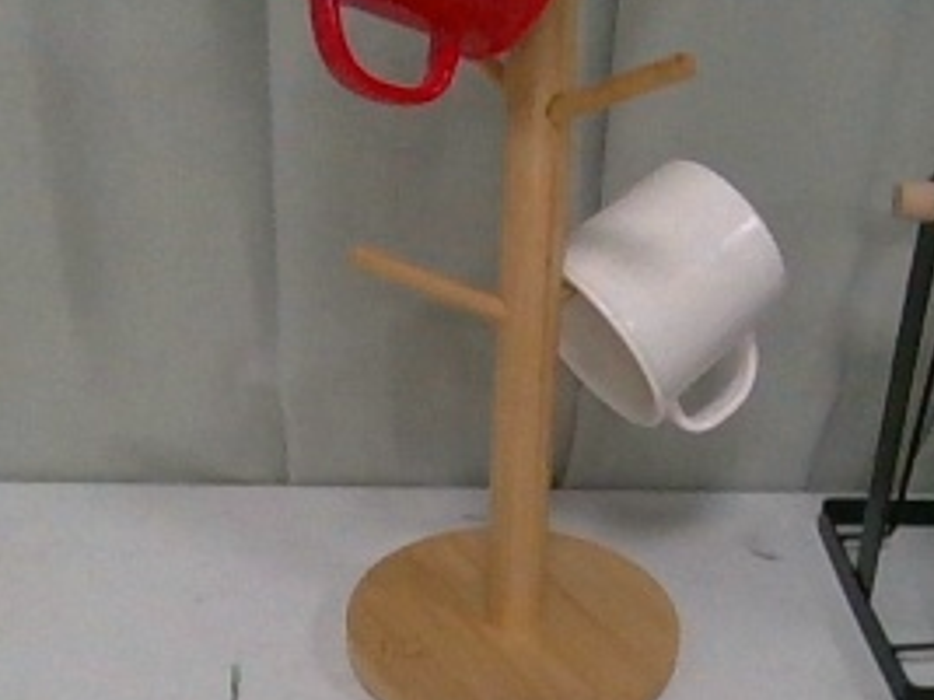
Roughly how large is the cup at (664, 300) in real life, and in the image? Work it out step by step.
True span ≈ 9.0 cm
Edge pixels: (629, 417), (705, 170)
Span in the image = √((705 - 629)² + (417 - 170)²) = 258 px
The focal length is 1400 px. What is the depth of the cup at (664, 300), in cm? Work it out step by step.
Depth = focal length · true span / span in the image = 1400 · 9.0 / 258 = 48.8 cm
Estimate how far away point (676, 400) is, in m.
0.496
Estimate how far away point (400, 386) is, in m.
0.596
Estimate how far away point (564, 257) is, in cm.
47.5
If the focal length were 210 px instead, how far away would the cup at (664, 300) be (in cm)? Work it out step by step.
Depth = focal length · true span / span in the image = 210 · 9.0 / 258 = 7.3 cm
